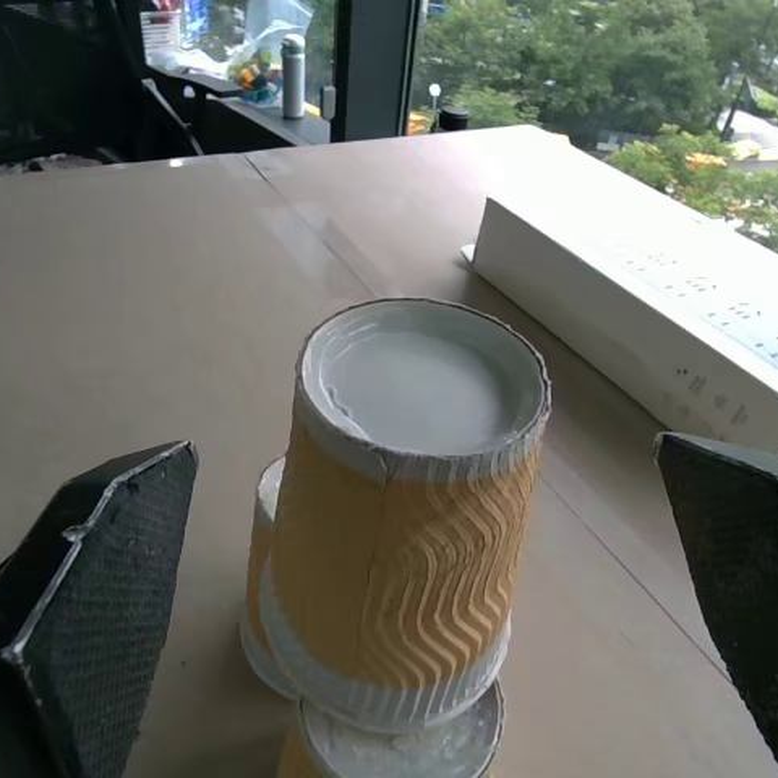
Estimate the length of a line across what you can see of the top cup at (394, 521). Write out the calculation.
True size ≈ 9.5 cm
Opposite edges: (358, 725), (434, 302)
Size in the image = √((434 − 358)² + (725 − 302)²) = 430 px
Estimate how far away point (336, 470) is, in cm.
11.7
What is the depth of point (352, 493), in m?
0.12
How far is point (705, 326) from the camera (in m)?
0.35
